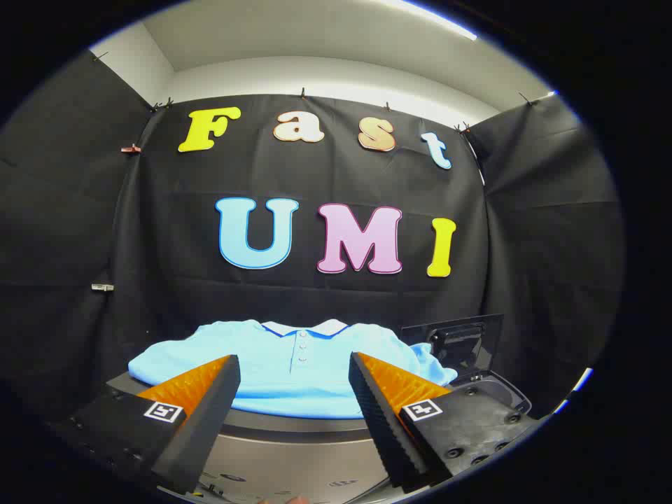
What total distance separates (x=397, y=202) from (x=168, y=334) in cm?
119.4

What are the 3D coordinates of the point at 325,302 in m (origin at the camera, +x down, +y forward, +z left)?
(0.223, 0.863, 0.035)

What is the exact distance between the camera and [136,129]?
0.639 meters

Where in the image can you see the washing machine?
[291,437]

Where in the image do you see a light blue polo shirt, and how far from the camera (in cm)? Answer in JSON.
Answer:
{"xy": [291, 365], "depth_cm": 25.4}

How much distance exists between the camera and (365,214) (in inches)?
36.78

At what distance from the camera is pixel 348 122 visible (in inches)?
38.42

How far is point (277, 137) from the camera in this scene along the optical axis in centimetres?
88.8

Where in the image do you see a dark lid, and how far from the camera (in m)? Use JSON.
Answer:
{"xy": [459, 340], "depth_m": 0.473}

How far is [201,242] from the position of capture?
0.779 m

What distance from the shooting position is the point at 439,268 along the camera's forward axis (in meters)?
0.987

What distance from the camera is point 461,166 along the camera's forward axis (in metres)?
1.105

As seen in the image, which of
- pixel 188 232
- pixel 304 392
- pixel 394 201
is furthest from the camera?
pixel 394 201

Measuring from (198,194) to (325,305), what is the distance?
73.3 centimetres

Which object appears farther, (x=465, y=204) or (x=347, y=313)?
(x=465, y=204)

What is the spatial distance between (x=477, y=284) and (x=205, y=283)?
1286 millimetres

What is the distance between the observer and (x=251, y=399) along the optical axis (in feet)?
0.566

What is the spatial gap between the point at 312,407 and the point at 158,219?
38.11 inches

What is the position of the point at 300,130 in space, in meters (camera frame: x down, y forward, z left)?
(-0.648, 0.916, 0.135)
